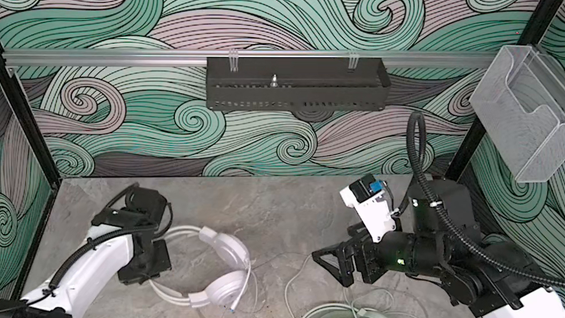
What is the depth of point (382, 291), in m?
1.000
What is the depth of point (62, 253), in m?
1.080
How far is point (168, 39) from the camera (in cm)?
97.2
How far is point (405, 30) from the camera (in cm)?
95.4
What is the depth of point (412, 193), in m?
0.523
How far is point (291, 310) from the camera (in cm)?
96.4
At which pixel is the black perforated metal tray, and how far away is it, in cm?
(270, 84), 93.0 cm
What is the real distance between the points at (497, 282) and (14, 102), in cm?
110.1
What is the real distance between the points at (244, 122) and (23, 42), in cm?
56.4
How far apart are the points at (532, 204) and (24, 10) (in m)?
1.218
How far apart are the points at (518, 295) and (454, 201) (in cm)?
12.0
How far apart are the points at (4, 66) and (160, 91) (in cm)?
36.6
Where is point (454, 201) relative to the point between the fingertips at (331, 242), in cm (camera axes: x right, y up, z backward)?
9.6, 6.3, 20.5
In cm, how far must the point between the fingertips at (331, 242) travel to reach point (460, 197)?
23.8
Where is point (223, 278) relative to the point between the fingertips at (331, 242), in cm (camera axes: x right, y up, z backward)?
-18.3, -8.1, -13.3
